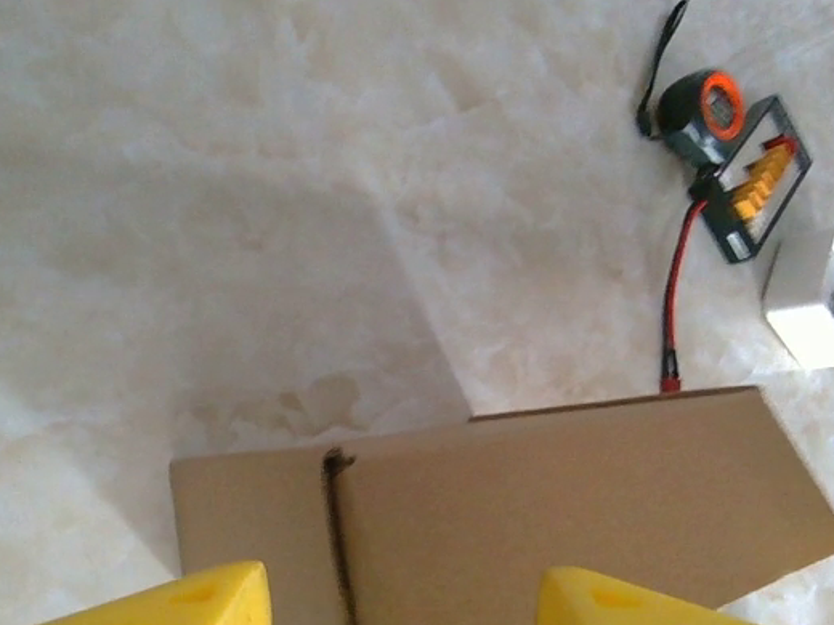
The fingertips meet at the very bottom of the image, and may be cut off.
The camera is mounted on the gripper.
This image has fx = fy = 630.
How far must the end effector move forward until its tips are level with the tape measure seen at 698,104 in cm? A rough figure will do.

37 centimeters

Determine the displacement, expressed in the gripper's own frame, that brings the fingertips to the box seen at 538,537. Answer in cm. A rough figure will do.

right by 3 centimeters, then down by 2 centimeters, then forward by 4 centimeters

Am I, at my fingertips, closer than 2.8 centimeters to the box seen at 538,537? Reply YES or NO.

NO

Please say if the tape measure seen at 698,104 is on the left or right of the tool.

right

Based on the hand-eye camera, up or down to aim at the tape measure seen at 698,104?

up

